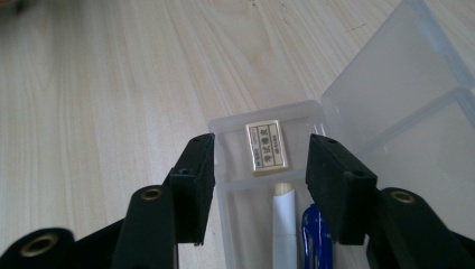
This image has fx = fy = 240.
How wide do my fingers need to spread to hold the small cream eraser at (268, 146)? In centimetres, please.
1.9 cm

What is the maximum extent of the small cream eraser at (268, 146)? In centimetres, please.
3.2 cm

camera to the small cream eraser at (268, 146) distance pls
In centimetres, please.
15.1 cm

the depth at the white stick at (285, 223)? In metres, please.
0.135 m

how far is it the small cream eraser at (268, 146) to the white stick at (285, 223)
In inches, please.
1.8 in

